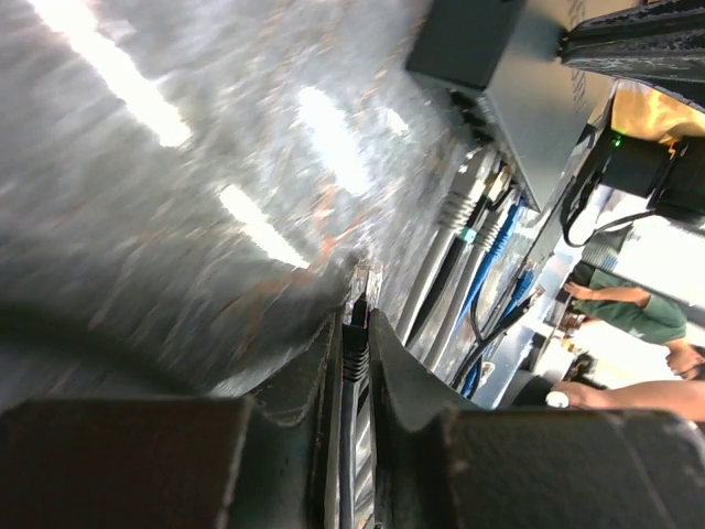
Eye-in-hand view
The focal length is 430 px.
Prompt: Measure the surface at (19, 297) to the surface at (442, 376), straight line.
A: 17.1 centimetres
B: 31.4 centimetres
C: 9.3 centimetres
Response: B

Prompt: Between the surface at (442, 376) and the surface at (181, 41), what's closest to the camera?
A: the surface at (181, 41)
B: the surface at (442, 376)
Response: A

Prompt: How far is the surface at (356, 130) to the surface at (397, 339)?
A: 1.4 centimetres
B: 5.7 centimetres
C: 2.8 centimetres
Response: B

